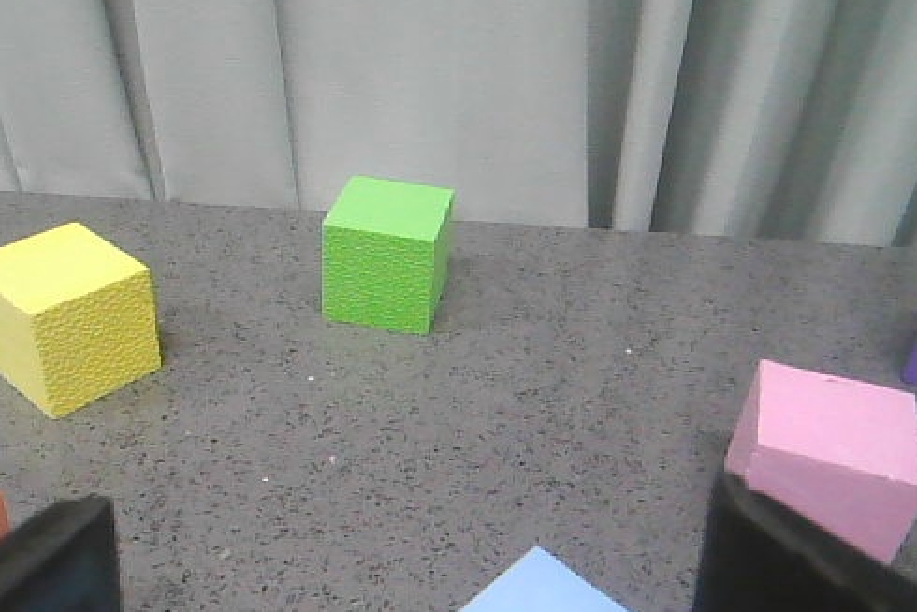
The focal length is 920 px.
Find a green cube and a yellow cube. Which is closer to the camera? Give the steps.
Green cube: at (388, 251), depth ≈ 47.8 cm
Yellow cube: at (64, 317), depth ≈ 41.0 cm
Comparison: 41.0 < 47.8
Closer to the camera: yellow cube
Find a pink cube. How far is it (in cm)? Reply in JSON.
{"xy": [837, 457], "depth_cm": 35.0}
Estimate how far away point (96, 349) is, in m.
0.432
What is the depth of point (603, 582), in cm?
37.1
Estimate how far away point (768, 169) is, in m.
0.626
